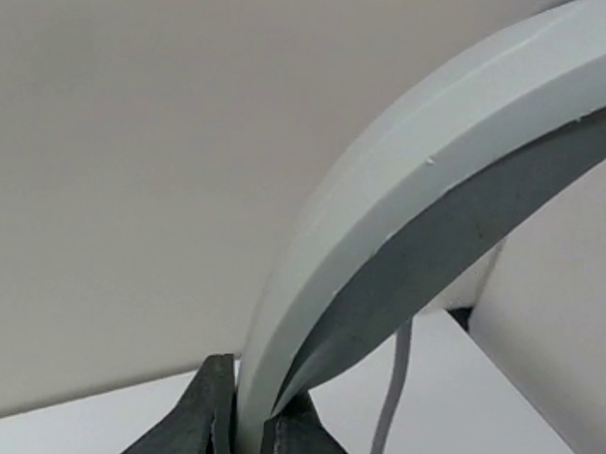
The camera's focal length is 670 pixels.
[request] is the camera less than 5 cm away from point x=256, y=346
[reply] no
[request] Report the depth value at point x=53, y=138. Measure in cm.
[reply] The camera is 56.9 cm from point x=53, y=138.
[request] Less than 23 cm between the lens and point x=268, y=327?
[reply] yes
